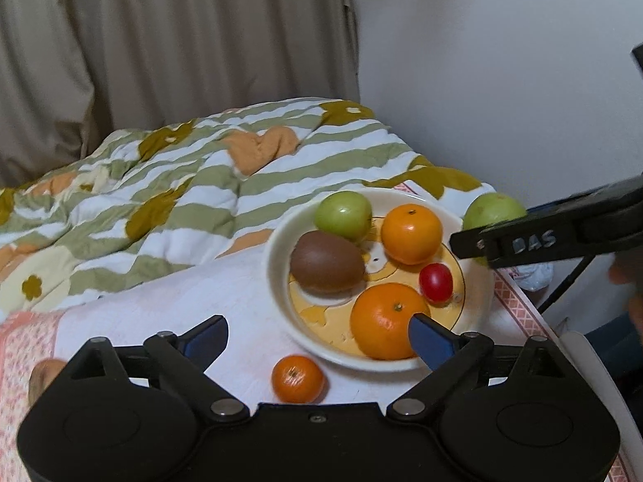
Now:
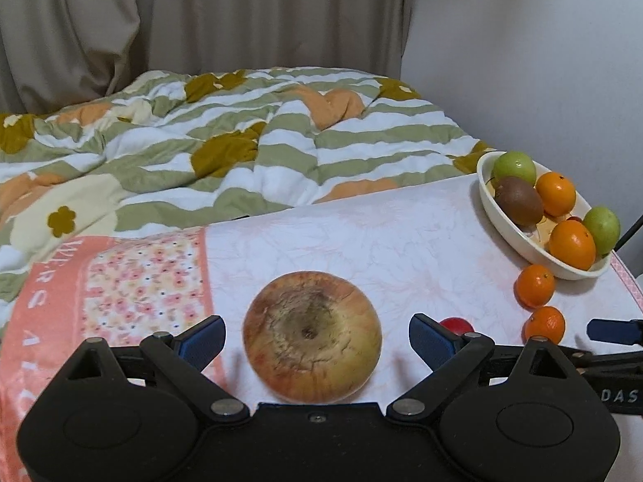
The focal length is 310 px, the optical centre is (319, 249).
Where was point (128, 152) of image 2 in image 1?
[85, 219]
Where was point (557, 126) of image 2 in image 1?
[511, 121]
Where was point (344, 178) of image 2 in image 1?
[250, 229]
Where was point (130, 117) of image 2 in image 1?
[92, 183]
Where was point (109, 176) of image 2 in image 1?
[63, 247]
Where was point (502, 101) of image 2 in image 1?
[452, 104]
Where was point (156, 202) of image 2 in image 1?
[96, 268]
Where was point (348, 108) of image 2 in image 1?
[280, 147]
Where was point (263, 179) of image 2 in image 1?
[167, 243]
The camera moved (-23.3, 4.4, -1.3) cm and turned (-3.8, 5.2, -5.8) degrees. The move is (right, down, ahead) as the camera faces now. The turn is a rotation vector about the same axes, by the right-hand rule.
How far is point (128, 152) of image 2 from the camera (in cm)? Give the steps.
Match in image 1: (85, 219)
Lens distortion: too large to triangulate
Depth by eye ≈ 61.3 cm
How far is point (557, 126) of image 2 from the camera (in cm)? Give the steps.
Match in image 1: (511, 121)
Lens distortion: too large to triangulate
Depth by eye ≈ 63.0 cm
